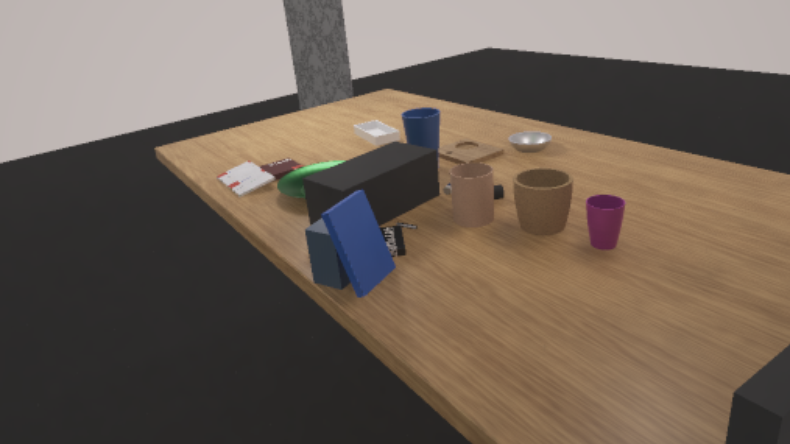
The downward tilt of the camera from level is 26°.
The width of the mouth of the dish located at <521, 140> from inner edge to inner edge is 72 mm.
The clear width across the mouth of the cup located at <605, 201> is 43 mm.
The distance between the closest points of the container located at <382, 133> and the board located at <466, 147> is 129 mm.
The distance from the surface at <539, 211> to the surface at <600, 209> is 81 mm.
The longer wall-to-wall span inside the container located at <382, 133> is 114 mm.
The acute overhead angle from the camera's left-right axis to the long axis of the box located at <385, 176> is 45°.
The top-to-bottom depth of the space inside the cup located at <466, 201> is 71 mm.
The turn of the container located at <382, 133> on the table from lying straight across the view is 64°.
